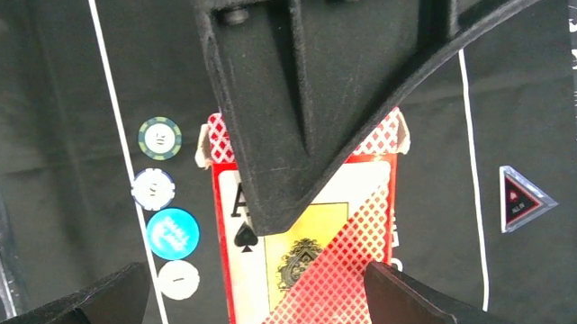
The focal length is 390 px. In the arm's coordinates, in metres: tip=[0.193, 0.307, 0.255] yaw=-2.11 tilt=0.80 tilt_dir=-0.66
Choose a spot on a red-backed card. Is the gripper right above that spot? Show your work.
Red-backed card: pixel (293, 272)
Spot straight below the gripper: (256, 267)
Gap right in the picture ≈ 0.015 m
Gap up in the picture ≈ -0.002 m
Picture right, in the arm's axes = (cos(yaw), sin(yaw)) = (cos(-2.11), sin(-2.11)) = (-0.513, -0.858)
Picture up, in the arm's axes = (-sin(yaw), cos(yaw)) = (0.858, -0.513)
Move = gap right × picture right + gap up × picture up = 0.015 × (-0.513, -0.858) + (-0.002) × (0.858, -0.513) = (-0.009, -0.012) m
New position = tip + move = (0.193, 0.307) + (-0.009, -0.012) = (0.184, 0.295) m
Length of the move = √((-0.009)² + (-0.012)²) = 0.015 m
Lined up (within 0.02 m)? 0.015 < 0.02, so yes
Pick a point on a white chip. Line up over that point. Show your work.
White chip: pixel (153, 192)
Spot straight below the gripper: (256, 267)
Gap right in the picture ≈ -0.070 m
Gap up in the picture ≈ 0.026 m
Picture right, in the arm's axes = (cos(yaw), sin(yaw)) = (cos(-2.11), sin(-2.11)) = (-0.513, -0.858)
Picture up, in the arm's axes = (-sin(yaw), cos(yaw)) = (0.858, -0.513)
Move = gap right × picture right + gap up × picture up = -0.070 × (-0.513, -0.858) + 0.026 × (0.858, -0.513) = (0.058, 0.047) m
New position = tip + move = (0.193, 0.307) + (0.058, 0.047) = (0.251, 0.354) m
Length of the move = √(0.058² + 0.047²) = 0.075 m
Lined up to begin with (within 0.02 m)? 0.075 ≥ 0.02, so no
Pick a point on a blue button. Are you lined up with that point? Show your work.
Blue button: pixel (172, 227)
Spot straight below the gripper: (256, 267)
Gap right in the picture ≈ -0.053 m
Gap up in the picture ≈ -0.007 m, ignoring height (the point only appears above the landing spot because of the viewpoint)
Picture right, in the arm's axes = (cos(yaw), sin(yaw)) = (cos(-2.11), sin(-2.11)) = (-0.513, -0.858)
Picture up, in the arm's axes = (-sin(yaw), cos(yaw)) = (0.858, -0.513)
Move = gap right × picture right + gap up × picture up = -0.053 × (-0.513, -0.858) + (-0.007) × (0.858, -0.513) = (0.021, 0.049) m
New position = tip + move = (0.193, 0.307) + (0.021, 0.049) = (0.214, 0.356) m
Length of the move = √(0.021² + 0.049²) = 0.053 m
Lined up (within 0.02 m)? 0.053 ≥ 0.02, so no
